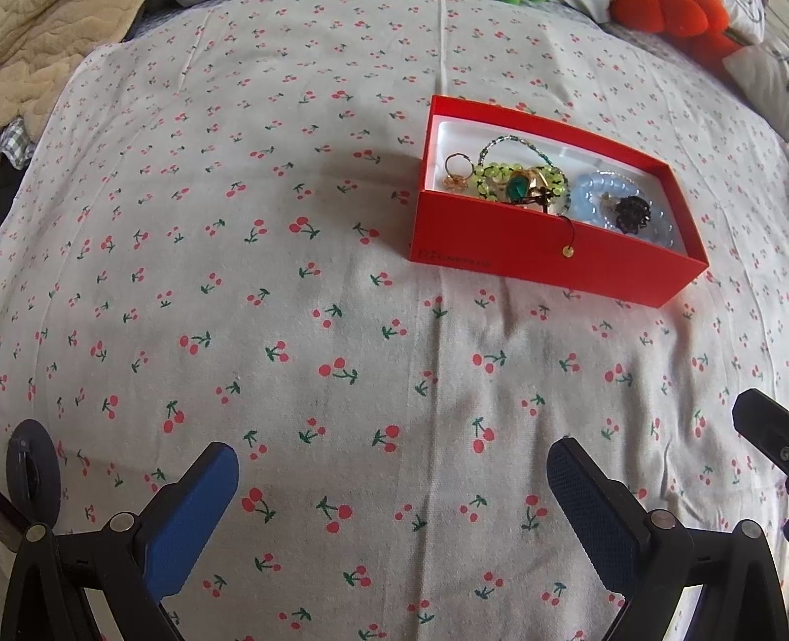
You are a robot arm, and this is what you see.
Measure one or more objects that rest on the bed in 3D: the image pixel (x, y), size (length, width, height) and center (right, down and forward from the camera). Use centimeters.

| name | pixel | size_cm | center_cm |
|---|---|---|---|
| red box | [460, 231] | [18.2, 10.4, 4.8] | [10.7, -7.6, 19.7] |

